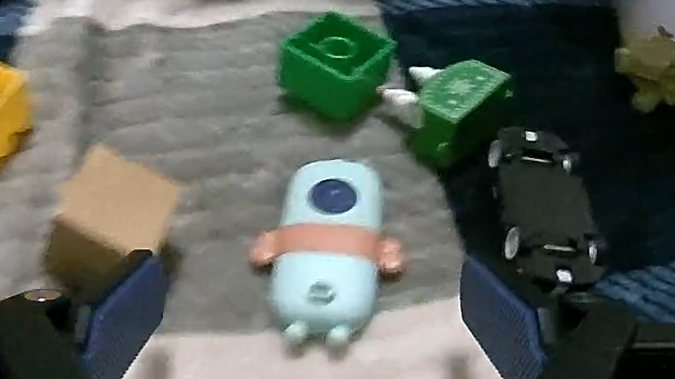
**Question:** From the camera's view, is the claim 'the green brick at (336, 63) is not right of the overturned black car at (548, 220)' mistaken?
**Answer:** No

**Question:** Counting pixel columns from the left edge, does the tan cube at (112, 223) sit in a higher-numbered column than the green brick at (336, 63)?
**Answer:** No

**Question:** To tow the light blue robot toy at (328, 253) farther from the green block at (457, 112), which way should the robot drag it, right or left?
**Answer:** Left

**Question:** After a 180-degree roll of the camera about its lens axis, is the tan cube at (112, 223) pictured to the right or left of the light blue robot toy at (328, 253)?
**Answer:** Right

